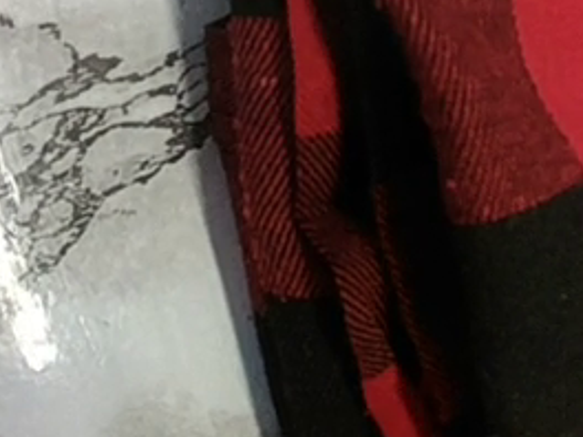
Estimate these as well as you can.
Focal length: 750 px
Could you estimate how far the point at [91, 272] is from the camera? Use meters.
~0.11 meters
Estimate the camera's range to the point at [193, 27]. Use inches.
~5 inches
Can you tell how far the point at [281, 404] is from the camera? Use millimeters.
~117 millimeters
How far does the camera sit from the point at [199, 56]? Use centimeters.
~12 centimeters
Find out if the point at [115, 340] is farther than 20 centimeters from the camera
no
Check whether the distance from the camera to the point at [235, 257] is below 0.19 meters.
yes
